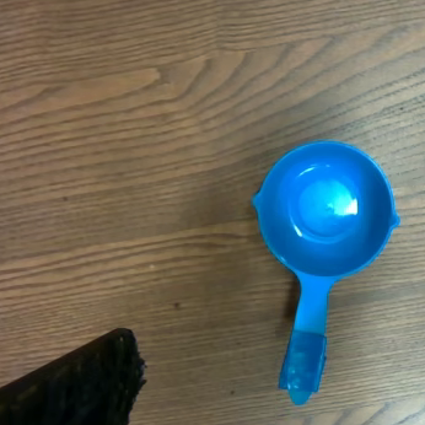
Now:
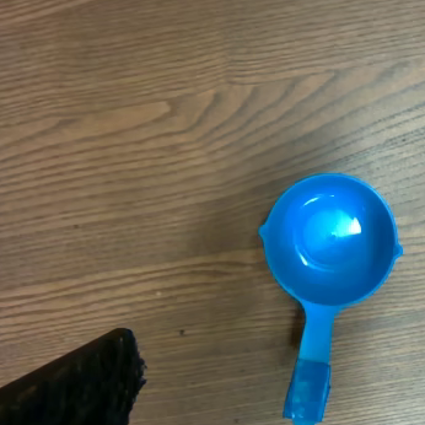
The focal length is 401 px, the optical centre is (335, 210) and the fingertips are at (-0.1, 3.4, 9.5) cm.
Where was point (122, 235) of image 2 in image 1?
[113, 207]
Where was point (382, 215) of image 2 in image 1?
[379, 186]
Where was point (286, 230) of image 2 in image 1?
[280, 201]
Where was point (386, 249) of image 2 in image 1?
[382, 221]
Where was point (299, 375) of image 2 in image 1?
[294, 346]
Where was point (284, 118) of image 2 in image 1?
[278, 85]
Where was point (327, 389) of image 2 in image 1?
[323, 361]
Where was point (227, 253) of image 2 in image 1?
[222, 225]
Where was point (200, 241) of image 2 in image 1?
[194, 213]
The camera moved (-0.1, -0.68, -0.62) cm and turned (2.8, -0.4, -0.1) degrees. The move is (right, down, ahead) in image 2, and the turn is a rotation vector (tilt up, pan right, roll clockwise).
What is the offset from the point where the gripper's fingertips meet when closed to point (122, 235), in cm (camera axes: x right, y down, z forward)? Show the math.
Same point in image 1: (113, 207)
Lens distortion: small
With the camera's turn undone = (113, 207) rotated by (-2.8, 0.4, 0.1) degrees = (116, 226)
Disparity in y = 226 - 235 = -9 px, too small to triangulate
Estimated depth: about 30.4 cm
Right of the camera: about -16.3 cm
Down from the camera: about 1.9 cm
Offset = (right, down, depth) - fingertips = (-16.3, 1.9, 30.4) - (-0.1, 3.4, 9.5) = (-16.2, -1.5, 20.9) cm
Is that point where the fingertips would close? no
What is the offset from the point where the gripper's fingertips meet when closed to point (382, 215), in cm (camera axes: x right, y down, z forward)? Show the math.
Same point in image 1: (379, 186)
Lens distortion: small
With the camera's turn undone = (379, 186) rotated by (-2.8, 0.4, 0.1) degrees = (382, 206)
Disparity in y = 206 - 215 = -9 px, too small to triangulate
Estimated depth: about 27.0 cm
Right of the camera = (x - centre x) * depth / focal length = (382 - 335) * 27.0 / 401 = 3.2 cm
Down from the camera = (y - centre y) * depth / focal length = (215 - 210) * 27.0 / 401 = 0.3 cm
Offset = (right, down, depth) - fingertips = (3.2, 0.3, 27.0) - (-0.1, 3.4, 9.5) = (3.3, -3.1, 17.5) cm
Is that point where the fingertips would close? no
